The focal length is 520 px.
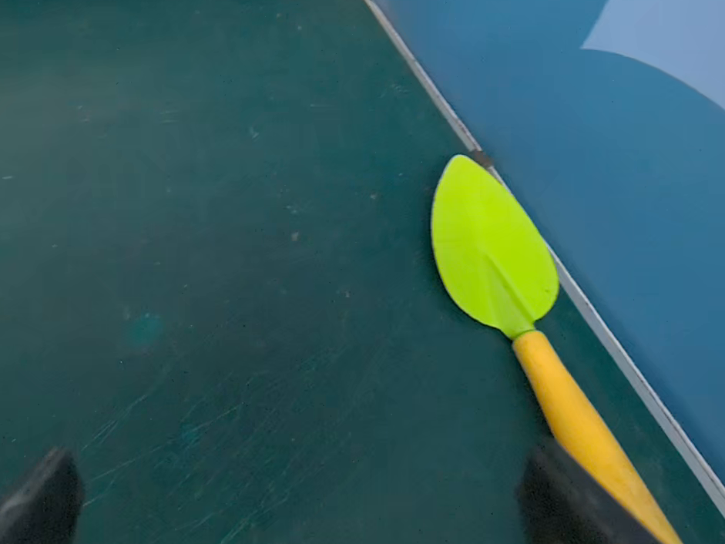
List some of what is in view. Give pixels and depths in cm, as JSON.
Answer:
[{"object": "green shovel", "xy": [495, 250], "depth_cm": 33.1}]

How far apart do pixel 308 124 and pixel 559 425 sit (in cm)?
22.9

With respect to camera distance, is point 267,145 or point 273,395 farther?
point 267,145

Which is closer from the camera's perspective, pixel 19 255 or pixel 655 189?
pixel 19 255

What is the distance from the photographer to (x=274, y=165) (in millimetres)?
339

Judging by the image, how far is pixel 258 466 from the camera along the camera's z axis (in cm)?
24.9

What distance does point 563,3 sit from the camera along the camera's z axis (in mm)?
331

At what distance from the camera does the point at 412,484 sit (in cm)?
26.2

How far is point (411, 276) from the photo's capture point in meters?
0.319

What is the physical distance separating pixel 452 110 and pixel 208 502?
1.131ft

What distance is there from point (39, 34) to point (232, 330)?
0.278m

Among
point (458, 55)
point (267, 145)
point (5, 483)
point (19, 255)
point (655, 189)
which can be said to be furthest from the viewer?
point (458, 55)

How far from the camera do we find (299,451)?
0.841 feet

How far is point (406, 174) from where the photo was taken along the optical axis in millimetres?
359

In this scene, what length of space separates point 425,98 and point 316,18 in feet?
0.402

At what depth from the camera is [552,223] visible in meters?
0.392

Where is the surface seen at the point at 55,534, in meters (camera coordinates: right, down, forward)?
(-0.054, 0.043, 0.091)

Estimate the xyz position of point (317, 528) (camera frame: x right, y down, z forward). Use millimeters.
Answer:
(-22, 102, 243)
